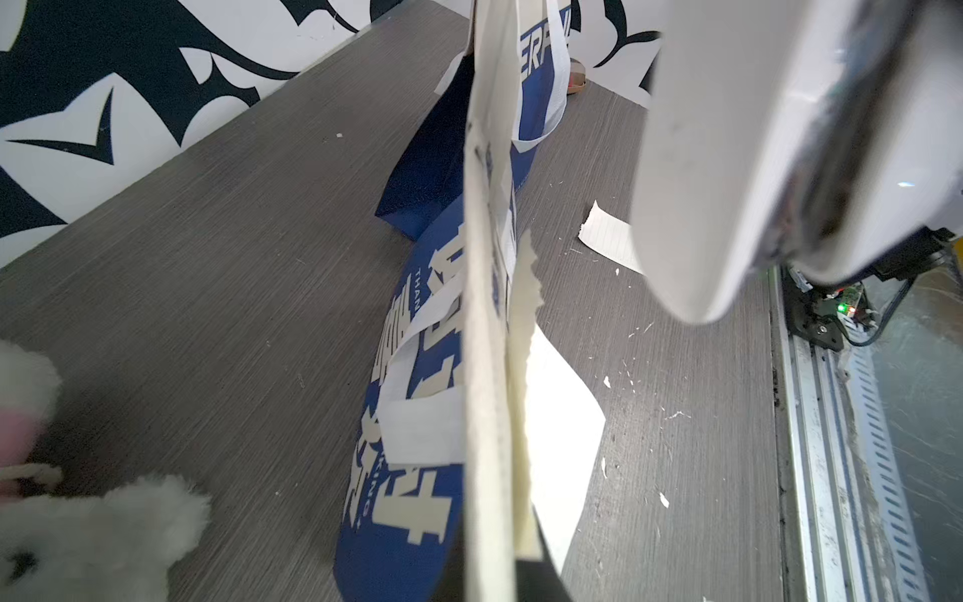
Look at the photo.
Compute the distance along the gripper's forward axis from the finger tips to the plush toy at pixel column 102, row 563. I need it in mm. 34 mm forward.
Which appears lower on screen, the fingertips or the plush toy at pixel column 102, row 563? In the image, the plush toy at pixel column 102, row 563 appears lower than the fingertips.
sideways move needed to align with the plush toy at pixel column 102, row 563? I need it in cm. Approximately 20.1 cm left.
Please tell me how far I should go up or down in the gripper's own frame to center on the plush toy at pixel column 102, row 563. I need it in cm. Move the gripper 10.9 cm down.
